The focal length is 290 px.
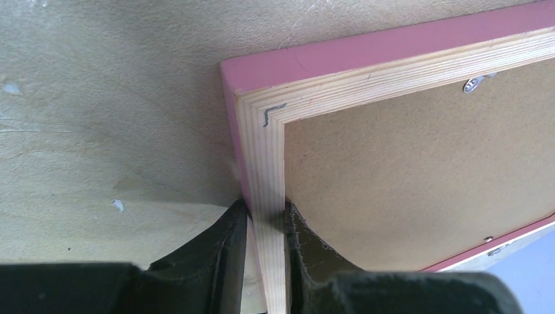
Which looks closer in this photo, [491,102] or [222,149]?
[222,149]

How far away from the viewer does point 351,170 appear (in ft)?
0.466

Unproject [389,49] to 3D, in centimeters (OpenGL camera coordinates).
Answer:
(3.7, 3.5, -9.4)

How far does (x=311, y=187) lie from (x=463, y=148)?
96mm

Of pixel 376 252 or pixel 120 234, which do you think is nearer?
pixel 120 234

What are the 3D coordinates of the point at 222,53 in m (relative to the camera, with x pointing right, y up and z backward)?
(-0.017, 0.032, -0.090)

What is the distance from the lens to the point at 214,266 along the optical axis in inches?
2.80

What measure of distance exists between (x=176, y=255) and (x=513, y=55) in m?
0.137

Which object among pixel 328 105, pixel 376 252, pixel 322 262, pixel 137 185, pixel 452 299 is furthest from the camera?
pixel 376 252

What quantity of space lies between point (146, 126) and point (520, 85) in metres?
0.170

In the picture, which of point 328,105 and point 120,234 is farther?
point 120,234

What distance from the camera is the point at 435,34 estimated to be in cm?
9.9

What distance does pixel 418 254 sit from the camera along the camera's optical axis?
0.997 feet

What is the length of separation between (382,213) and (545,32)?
123 mm

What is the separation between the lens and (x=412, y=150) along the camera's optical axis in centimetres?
14.8

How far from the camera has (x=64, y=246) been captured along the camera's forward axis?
0.419 ft

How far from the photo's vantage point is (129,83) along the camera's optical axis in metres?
0.087

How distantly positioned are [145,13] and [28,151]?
0.059 metres

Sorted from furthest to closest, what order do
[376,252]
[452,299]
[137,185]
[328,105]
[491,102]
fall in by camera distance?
[376,252] → [491,102] → [137,185] → [328,105] → [452,299]

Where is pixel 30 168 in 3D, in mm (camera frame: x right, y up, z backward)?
(-81, -4, -96)

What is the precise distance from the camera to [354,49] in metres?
0.093

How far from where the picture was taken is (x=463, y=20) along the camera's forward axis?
10.5 cm
